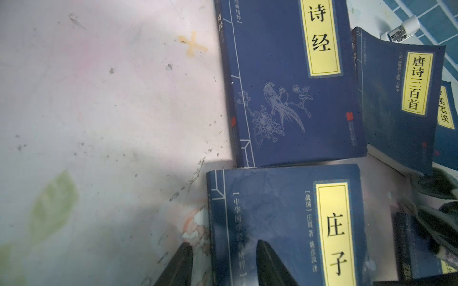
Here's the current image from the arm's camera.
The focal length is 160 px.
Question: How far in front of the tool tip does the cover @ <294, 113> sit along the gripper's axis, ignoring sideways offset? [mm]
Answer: 78

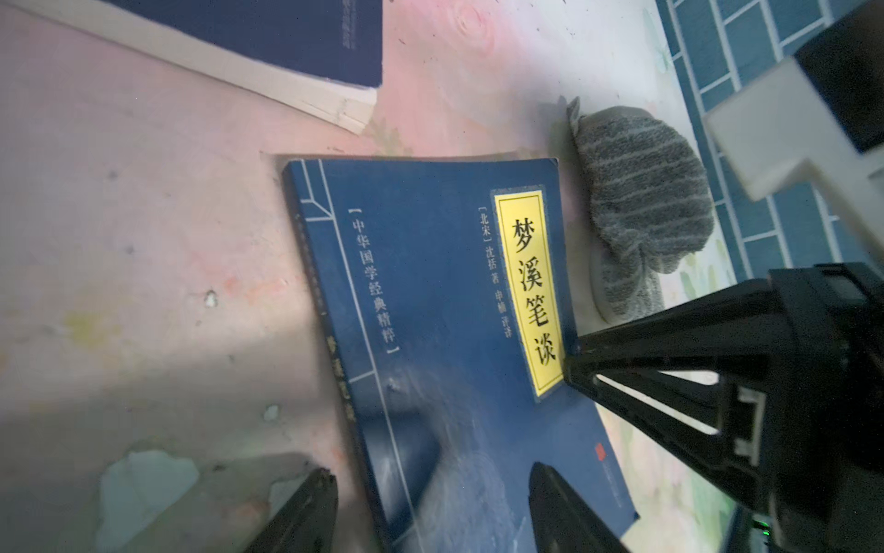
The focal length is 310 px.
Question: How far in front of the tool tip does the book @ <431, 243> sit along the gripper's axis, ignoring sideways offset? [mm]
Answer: 53

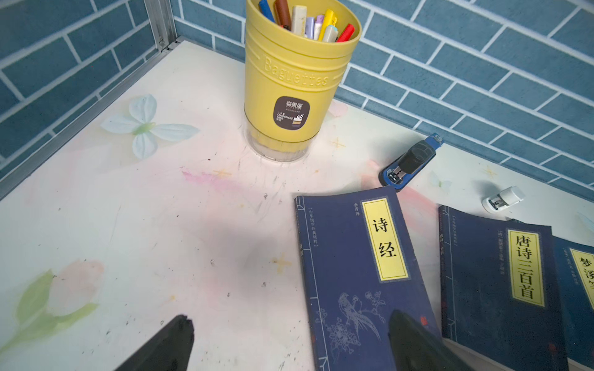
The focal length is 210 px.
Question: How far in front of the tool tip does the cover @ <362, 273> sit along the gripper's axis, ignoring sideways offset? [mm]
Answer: 113

